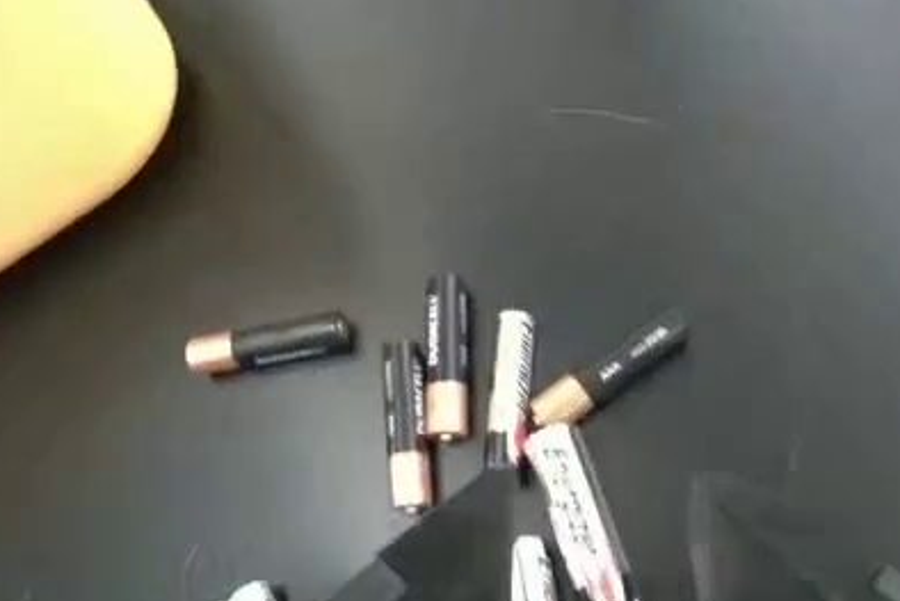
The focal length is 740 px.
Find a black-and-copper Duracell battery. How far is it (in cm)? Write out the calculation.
Location: (448, 302)
Endpoints: (447, 275), (447, 439)
Apparent size = 439 - 275 = 164 px
Physical size ≈ 4.4 cm
Distance = focal length * physical size / apparent size = 740 * 4.4 / 164 = 19.9 cm
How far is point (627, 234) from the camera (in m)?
0.198
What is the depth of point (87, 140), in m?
0.202
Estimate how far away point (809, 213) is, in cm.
19.2
